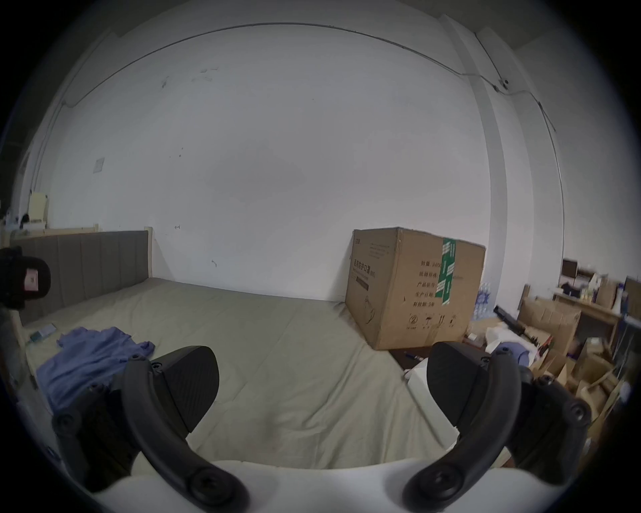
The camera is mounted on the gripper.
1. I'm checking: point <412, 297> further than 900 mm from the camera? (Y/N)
N
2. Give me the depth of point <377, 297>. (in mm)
768 mm
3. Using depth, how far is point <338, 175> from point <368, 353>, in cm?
107.1 cm
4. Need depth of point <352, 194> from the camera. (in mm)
1228 mm
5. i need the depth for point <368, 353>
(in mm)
667 mm
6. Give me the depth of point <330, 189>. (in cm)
121.2 cm
